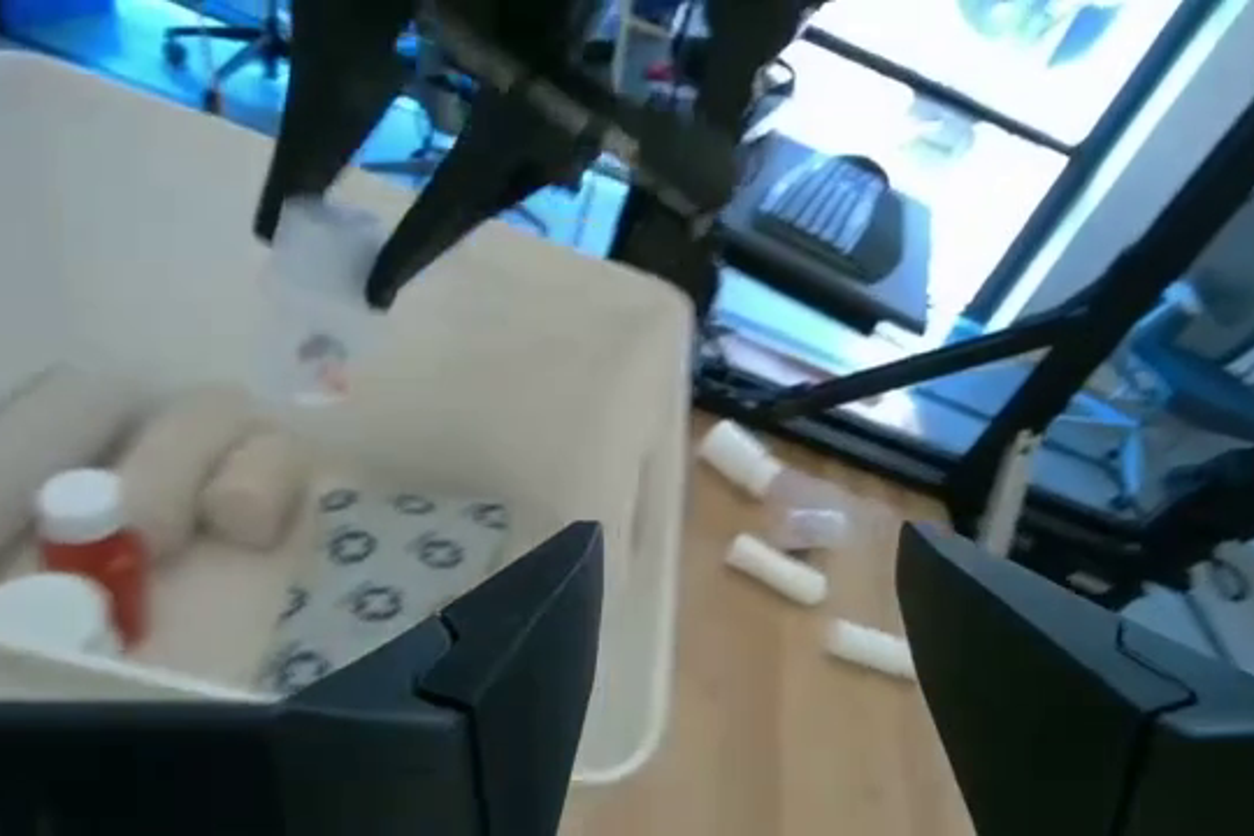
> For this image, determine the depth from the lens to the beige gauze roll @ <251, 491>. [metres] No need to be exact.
0.43 m
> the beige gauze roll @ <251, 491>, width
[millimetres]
48 mm
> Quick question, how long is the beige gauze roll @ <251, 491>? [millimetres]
74 mm
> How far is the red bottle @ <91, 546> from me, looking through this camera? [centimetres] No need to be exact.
33 cm
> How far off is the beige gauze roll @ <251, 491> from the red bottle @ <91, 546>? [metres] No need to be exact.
0.10 m
